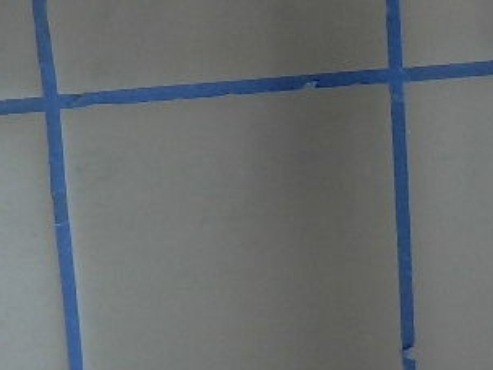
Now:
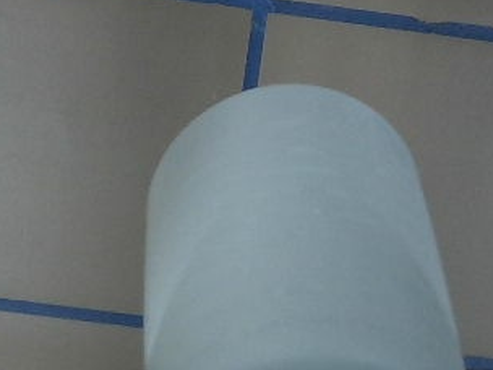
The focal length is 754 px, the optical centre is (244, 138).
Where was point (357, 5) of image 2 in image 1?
[486, 57]
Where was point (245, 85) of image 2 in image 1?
[395, 156]
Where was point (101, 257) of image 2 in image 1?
[287, 354]
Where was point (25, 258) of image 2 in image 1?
out of view
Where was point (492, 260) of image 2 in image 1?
out of view
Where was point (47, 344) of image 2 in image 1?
out of view
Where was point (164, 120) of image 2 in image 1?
[325, 206]
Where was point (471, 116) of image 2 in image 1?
out of view
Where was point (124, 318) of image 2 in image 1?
out of view
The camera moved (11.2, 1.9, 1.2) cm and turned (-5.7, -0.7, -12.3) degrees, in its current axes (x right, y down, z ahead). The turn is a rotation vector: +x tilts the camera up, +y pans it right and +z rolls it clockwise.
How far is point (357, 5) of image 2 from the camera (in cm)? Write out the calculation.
Same point in image 1: (486, 57)
Lens distortion: small
With the camera's turn undone = (486, 57) rotated by (5.7, 0.7, 12.3) degrees = (519, 36)
Disparity in x = 519 − 357 = 162 px
Pixels from centre = 519 − 244 = 275 px
Depth = (focal length × move right − pixels from centre × move ahead) ÷ disparity = (754 × 11.2 − 275 × 1.2) ÷ 162 = (8444.8 − 330) ÷ 162 = 8114.8 ÷ 162 = 50.1 cm
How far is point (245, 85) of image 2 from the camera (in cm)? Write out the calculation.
Same point in image 1: (395, 156)
Lens distortion: small
With the camera's turn undone = (395, 156) rotated by (5.7, 0.7, 12.3) degrees = (405, 114)
Disparity in x = 405 − 245 = 160 px
Pixels from centre = 405 − 244 = 161 px
Depth = (focal length × move right − pixels from centre × move ahead) ÷ disparity = (754 × 11.2 − 161 × 1.2) ÷ 160 = (8444.8 − 193.2) ÷ 160 = 8251.6 ÷ 160 = 51.6 cm
